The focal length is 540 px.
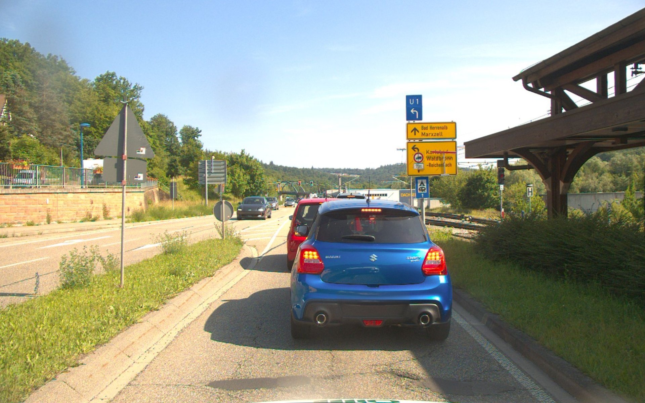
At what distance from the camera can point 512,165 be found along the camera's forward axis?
1415 centimetres

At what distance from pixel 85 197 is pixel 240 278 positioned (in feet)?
69.9

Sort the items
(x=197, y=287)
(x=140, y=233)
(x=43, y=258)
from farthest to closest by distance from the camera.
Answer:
1. (x=140, y=233)
2. (x=43, y=258)
3. (x=197, y=287)

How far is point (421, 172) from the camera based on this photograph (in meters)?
19.5

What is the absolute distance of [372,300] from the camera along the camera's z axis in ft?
17.9

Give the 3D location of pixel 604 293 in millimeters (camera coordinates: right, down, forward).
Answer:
(3889, 1274, 7618)

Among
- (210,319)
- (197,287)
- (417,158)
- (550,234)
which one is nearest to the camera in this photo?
(210,319)

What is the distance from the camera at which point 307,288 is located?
549cm

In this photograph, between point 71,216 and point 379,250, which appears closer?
point 379,250

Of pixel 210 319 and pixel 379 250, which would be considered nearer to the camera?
pixel 379 250

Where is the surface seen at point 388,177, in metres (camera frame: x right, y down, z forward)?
(2.22, -0.71, 19.80)

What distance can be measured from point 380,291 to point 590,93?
8823 millimetres

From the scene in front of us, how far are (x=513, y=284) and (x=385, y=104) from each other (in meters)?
12.3

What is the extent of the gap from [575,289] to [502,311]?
2.00m

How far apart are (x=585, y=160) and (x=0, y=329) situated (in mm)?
12641

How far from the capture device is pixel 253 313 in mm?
7156

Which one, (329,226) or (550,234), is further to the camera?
(550,234)

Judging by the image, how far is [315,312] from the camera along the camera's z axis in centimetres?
547

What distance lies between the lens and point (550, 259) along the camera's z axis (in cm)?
934

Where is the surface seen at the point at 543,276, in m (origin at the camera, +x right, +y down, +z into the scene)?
(3.58, 1.24, 9.01)

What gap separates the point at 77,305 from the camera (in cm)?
635

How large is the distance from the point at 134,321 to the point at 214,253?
6.41 meters

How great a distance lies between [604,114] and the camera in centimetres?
874
